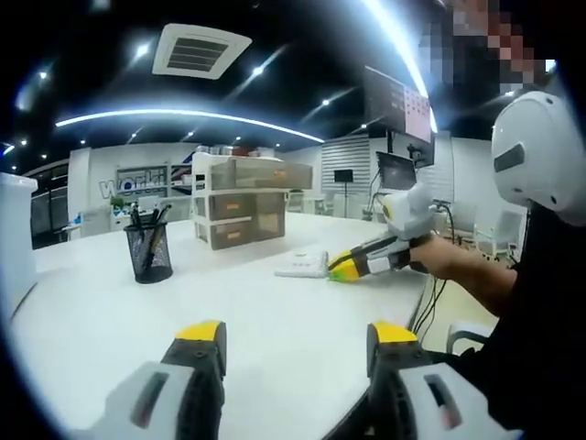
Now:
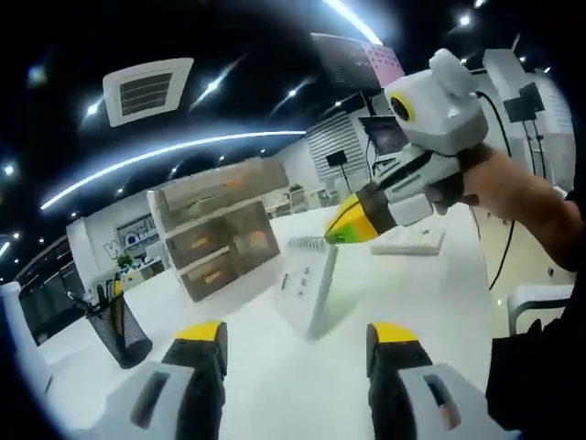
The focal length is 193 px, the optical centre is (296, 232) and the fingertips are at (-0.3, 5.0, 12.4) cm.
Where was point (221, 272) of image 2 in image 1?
[240, 234]
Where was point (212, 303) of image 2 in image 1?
[228, 255]
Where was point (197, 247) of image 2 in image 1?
[230, 209]
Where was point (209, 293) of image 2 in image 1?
[226, 247]
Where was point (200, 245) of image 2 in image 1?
[233, 208]
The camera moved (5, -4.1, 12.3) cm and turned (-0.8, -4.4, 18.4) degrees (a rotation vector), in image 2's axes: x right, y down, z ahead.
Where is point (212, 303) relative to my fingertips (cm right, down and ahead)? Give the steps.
Same point in image 1: (228, 255)
Lens distortion: too large to triangulate
Estimated depth ≈ 30.6 cm
Right of the camera ≈ -15.0 cm
Down from the camera ≈ 12.7 cm
Offset = (right, down, depth) - fingertips = (-15.0, 12.7, 30.6) - (-0.3, 5.0, 12.4) = (-14.7, 7.7, 18.2) cm
Between the fingers? no
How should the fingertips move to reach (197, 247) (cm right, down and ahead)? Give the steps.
Same point in image 1: (230, 209)
Lens distortion: too large to triangulate
Estimated depth ≈ 32.1 cm
Right of the camera ≈ -18.3 cm
Down from the camera ≈ 2.8 cm
Offset = (right, down, depth) - fingertips = (-18.3, 2.8, 32.1) - (-0.3, 5.0, 12.4) = (-18.0, -2.2, 19.7) cm
Between the fingers? no
